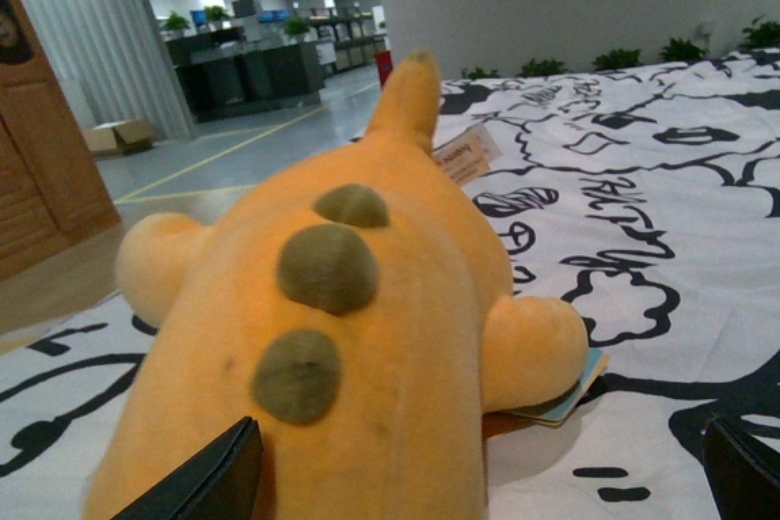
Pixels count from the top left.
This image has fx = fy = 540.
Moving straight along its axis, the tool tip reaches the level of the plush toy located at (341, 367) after 17 mm.
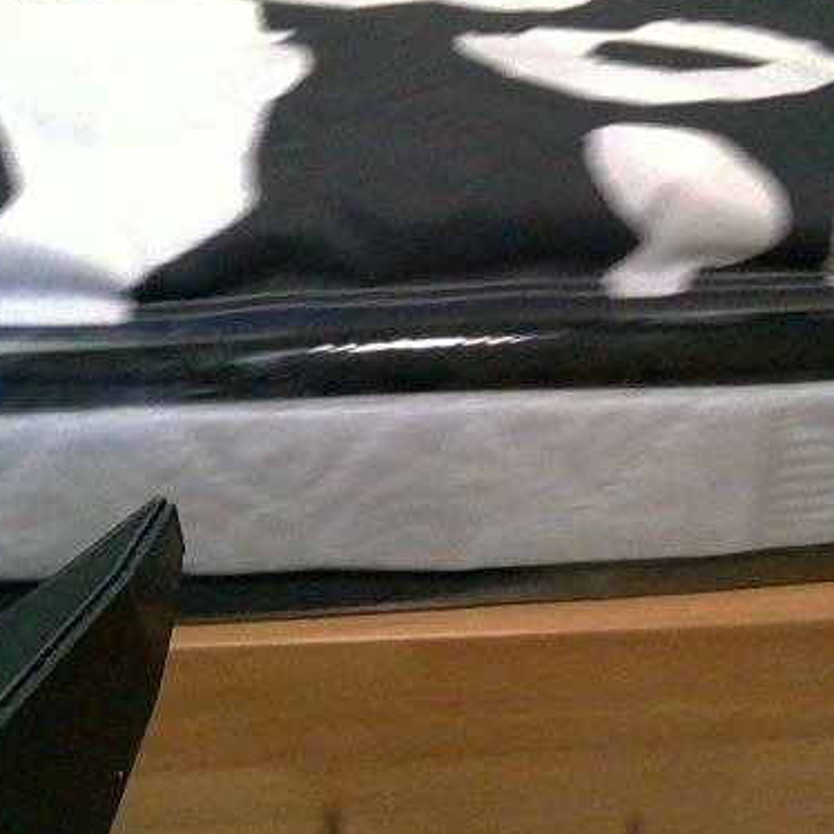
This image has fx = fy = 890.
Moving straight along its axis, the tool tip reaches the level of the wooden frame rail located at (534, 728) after 63 mm.
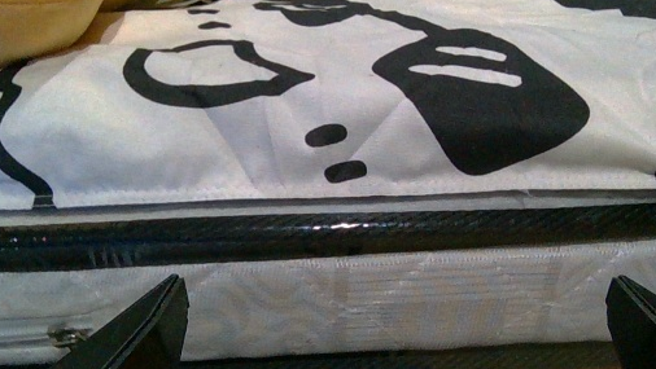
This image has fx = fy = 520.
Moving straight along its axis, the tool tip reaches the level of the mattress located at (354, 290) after 77 mm.
